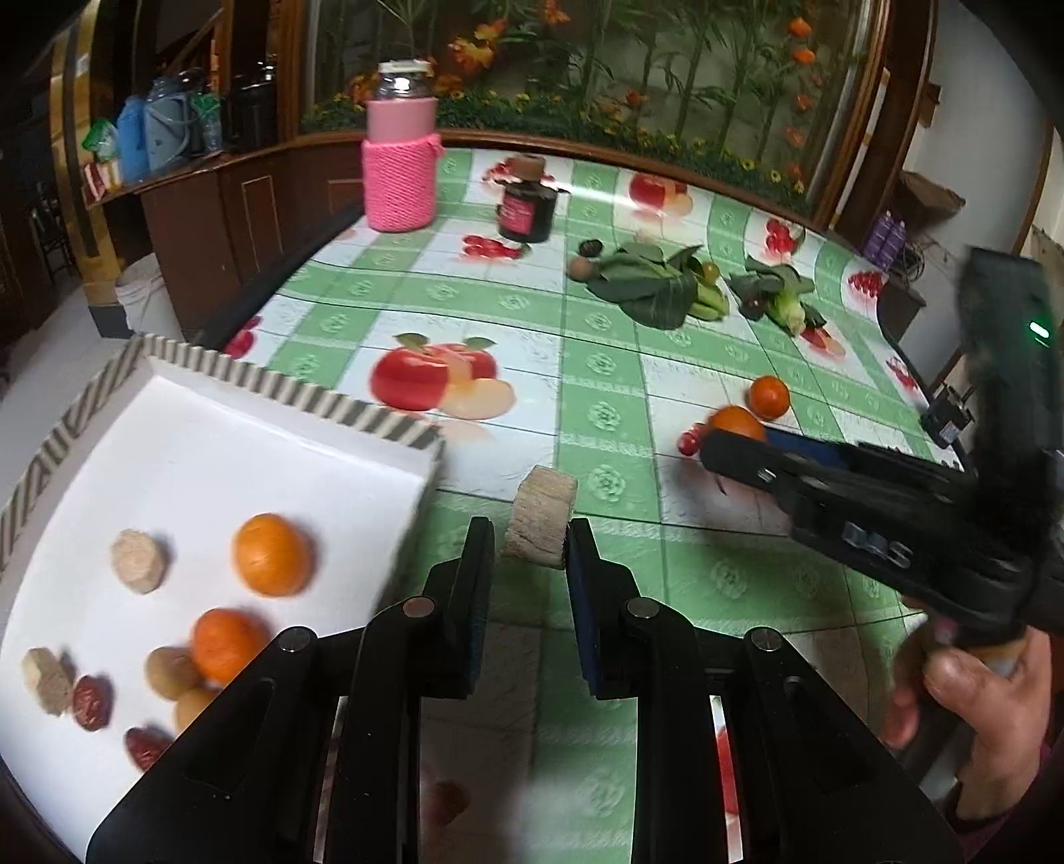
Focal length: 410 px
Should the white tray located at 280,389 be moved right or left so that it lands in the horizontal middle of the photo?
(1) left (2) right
2

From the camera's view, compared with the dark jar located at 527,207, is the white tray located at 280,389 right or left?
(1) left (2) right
1

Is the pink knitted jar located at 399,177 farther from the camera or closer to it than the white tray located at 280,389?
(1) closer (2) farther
2

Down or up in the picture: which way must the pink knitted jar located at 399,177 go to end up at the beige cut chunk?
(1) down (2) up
1

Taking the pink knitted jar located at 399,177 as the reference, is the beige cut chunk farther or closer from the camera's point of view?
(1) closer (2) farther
1

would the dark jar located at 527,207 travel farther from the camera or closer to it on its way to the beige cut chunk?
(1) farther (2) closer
2

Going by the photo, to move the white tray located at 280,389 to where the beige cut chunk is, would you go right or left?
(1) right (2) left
1

